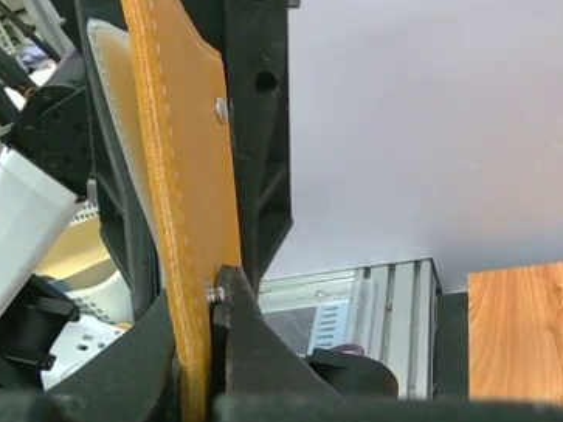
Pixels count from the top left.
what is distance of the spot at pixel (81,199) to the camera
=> 38 centimeters, roughly.
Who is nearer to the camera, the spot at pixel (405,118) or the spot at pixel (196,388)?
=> The spot at pixel (196,388).
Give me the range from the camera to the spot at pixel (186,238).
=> That's 10 centimeters.
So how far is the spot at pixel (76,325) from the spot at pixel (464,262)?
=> 45 centimeters
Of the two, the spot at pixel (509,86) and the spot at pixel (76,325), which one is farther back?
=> The spot at pixel (509,86) lies farther out.
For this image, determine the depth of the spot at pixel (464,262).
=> Roughly 78 centimeters.
